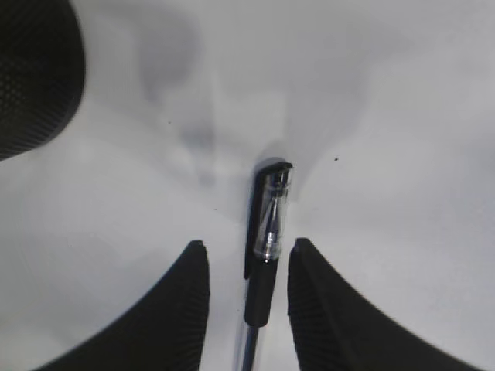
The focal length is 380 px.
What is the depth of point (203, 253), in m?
0.106
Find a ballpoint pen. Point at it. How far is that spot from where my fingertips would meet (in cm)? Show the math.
Where the fingertips would meet: at (245, 250), depth ≈ 12.1 cm
Ballpoint pen: at (272, 181), depth ≈ 13.4 cm
Ahead = object depth - fingertip depth = 13.4 - 12.1 = 1.3 cm
Right of the fingertips ≈ 1.0 cm
Down from the fingertips ≈ -2.2 cm
Straight-line distance = √(ahead² + right² + down²) = √(1.3² + 1.0² + (-2.2)²) = 2.7 cm
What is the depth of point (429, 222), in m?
0.137
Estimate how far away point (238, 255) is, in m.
0.156
